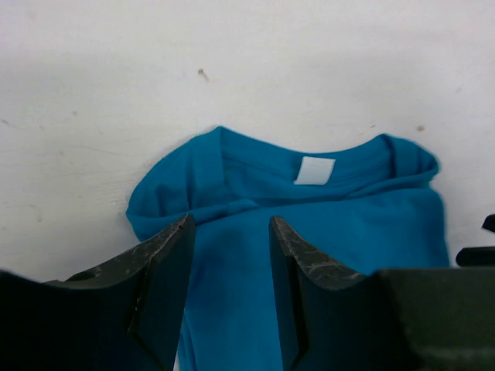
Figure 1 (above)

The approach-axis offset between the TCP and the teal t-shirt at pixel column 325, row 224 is 2.9 centimeters.
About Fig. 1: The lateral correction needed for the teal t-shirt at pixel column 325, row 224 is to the right.
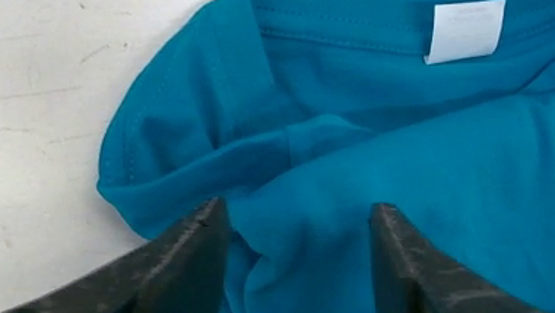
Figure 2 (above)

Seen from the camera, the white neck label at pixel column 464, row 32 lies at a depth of 19.9 centimeters.
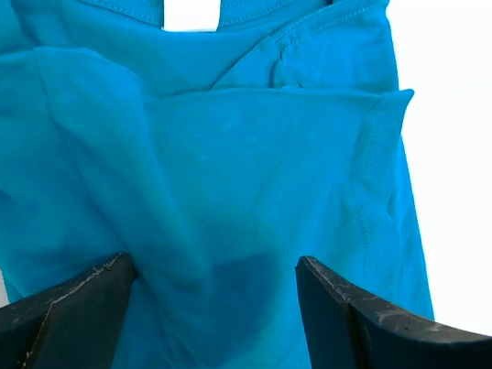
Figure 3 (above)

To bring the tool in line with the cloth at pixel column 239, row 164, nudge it right.
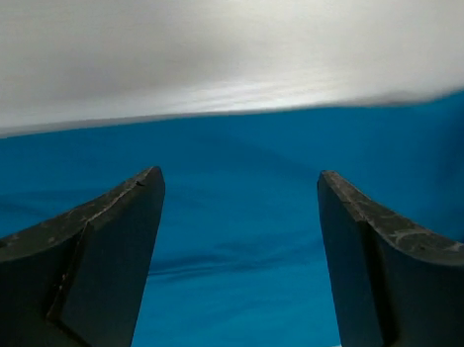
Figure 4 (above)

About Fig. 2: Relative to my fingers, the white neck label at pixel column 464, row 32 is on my right.
